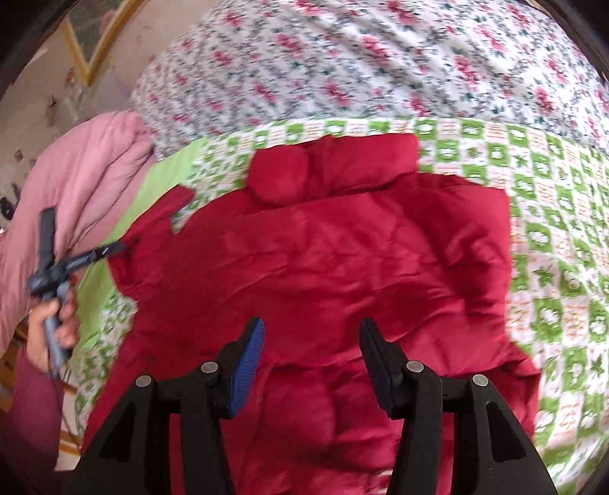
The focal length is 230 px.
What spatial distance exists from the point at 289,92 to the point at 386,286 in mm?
392

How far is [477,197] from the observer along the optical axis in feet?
0.472

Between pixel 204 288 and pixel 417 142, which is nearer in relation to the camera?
pixel 204 288

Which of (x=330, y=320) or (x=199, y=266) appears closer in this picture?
(x=330, y=320)

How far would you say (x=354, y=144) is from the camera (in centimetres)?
27.9

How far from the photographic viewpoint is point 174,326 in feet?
0.711

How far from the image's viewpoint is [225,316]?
0.609 ft

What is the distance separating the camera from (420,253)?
0.173m

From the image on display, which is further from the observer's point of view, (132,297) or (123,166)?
(123,166)

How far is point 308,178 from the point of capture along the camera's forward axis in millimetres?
304

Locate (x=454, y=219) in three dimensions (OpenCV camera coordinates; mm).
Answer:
(106, -30, 144)

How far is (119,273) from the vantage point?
31.2cm

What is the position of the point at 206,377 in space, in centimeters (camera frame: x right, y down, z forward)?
(-3.5, 4.0, 6.8)

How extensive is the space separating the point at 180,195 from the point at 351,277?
0.408 meters

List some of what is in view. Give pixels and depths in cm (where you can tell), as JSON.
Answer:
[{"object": "pink blanket", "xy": [72, 183]}, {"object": "green-and-white patterned sheet", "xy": [552, 267]}, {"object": "red padded jacket", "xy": [324, 259], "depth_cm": 19.4}, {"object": "floral quilt", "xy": [362, 61]}]

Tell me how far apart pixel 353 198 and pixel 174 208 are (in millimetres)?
373

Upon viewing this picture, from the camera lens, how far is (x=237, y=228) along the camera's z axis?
0.763 ft

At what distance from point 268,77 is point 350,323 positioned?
43.5 centimetres
